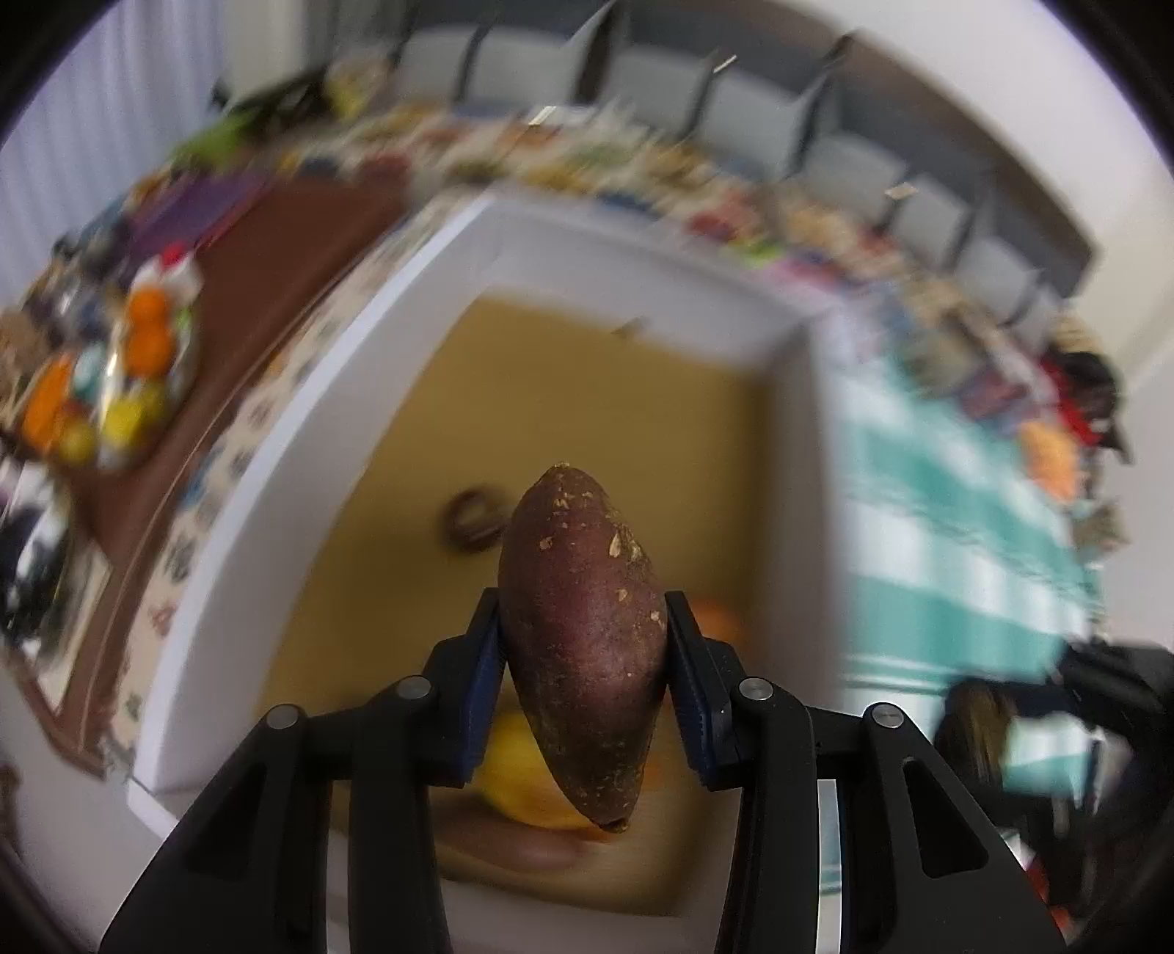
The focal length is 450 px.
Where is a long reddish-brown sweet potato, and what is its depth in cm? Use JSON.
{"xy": [585, 617], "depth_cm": 8.5}
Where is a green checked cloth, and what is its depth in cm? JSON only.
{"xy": [963, 544], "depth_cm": 37.0}
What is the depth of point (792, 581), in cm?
26.5
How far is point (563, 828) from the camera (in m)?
0.18
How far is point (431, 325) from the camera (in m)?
0.32
